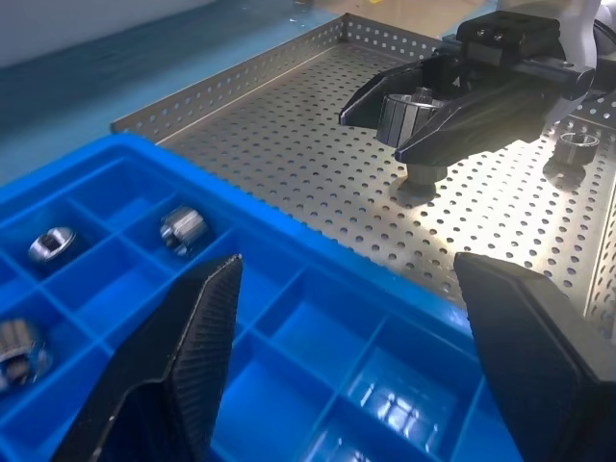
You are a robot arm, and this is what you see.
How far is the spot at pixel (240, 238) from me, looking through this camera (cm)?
The depth is 25.5 cm.
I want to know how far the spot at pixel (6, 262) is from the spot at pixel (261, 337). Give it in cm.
I get 16.8 cm.
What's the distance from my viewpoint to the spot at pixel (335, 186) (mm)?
Roughly 349 mm.
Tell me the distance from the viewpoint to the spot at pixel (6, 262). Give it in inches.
That's 9.1 in.
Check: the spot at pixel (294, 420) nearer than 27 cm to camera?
yep
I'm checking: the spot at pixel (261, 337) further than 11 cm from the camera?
yep
